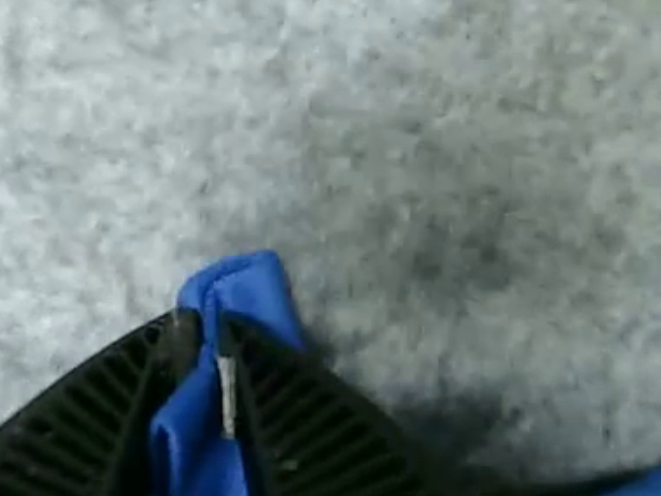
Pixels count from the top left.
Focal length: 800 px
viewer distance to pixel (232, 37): 0.11 m
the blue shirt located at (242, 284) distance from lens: 0.13 m
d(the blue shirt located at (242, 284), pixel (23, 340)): 0.04 m
